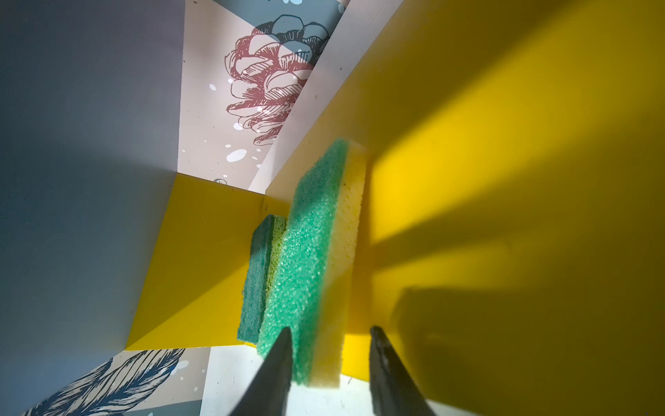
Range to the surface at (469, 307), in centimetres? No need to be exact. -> ~8 cm
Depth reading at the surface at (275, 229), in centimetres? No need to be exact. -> ~24 cm
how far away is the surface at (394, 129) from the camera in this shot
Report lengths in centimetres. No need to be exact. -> ~13 cm
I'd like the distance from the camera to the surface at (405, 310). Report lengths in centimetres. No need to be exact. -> ~10 cm
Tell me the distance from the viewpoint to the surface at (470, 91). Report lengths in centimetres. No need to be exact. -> ~9 cm
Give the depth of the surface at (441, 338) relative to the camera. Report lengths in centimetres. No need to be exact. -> ~9 cm
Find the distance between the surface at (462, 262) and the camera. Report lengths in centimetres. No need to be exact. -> ~8 cm
